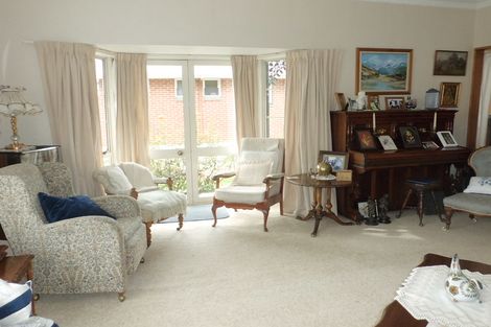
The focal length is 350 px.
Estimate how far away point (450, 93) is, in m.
4.944
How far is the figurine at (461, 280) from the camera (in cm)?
156.1
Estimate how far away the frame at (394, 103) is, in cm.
456.4
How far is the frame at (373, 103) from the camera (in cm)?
430.6
